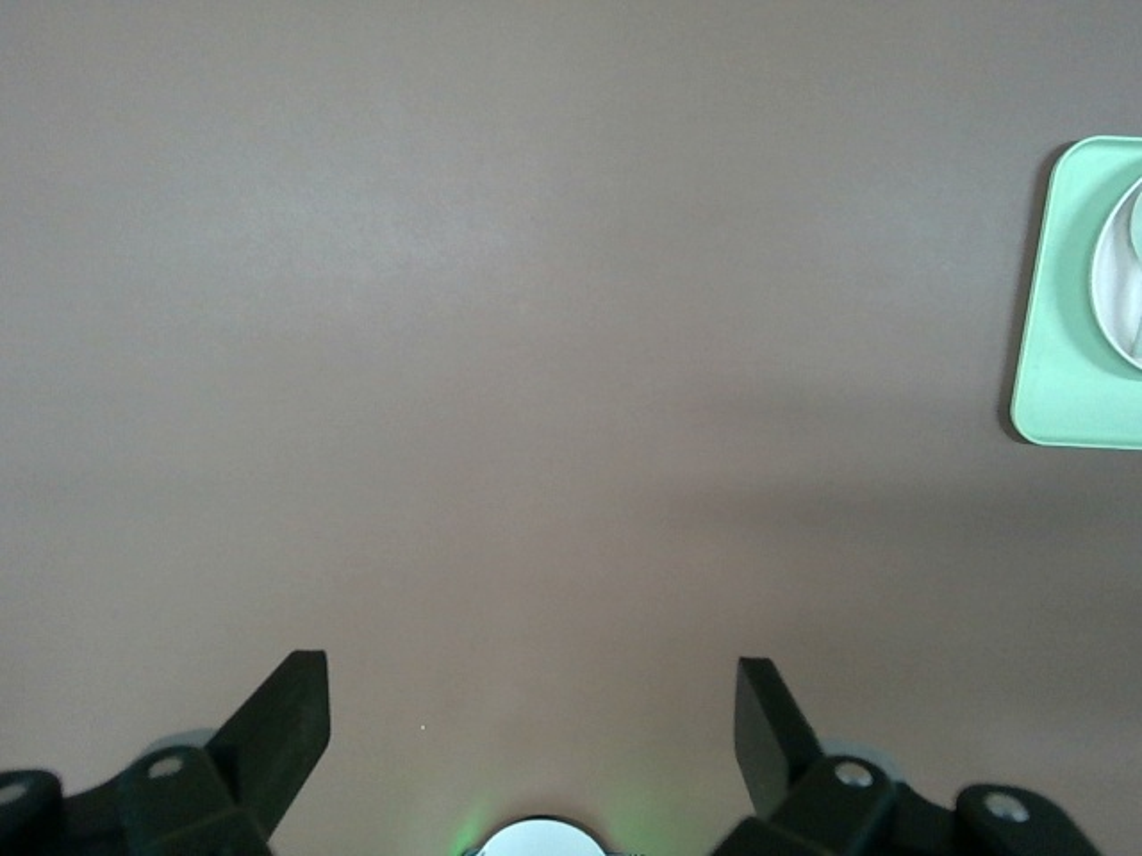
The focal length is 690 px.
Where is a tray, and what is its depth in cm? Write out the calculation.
Position in the image: (1076, 396)
Opposite edges: (1076, 143), (1076, 444)
Apparent size = 444 - 143 = 301 px
True size: about 26.5 cm
Depth = focal length * true size / apparent size = 690 * 26.5 / 301 = 60.7 cm
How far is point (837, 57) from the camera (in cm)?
58.2
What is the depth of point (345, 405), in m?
0.643
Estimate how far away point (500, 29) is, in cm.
58.2
